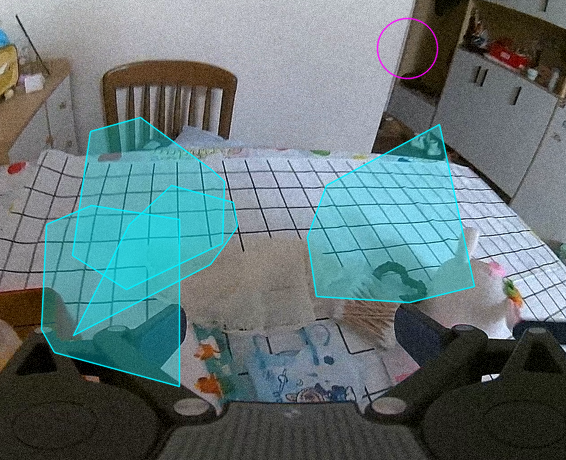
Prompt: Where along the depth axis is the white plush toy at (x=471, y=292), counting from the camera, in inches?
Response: 12.1 inches.

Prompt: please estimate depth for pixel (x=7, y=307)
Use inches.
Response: 9.1 inches.

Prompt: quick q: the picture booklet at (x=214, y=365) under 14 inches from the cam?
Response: Yes.

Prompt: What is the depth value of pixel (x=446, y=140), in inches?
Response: 97.5 inches.

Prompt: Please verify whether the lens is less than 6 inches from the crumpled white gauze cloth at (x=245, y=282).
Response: No.

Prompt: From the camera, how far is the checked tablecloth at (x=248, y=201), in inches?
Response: 19.0 inches.

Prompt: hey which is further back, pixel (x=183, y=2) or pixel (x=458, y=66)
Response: Pixel (x=458, y=66).

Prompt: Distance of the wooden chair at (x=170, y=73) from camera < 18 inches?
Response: No.

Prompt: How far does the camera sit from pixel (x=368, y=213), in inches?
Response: 20.2 inches.

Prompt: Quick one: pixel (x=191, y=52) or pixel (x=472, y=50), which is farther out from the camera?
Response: Pixel (x=472, y=50).

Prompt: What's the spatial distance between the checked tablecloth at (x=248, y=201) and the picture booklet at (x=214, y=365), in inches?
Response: 10.5 inches.

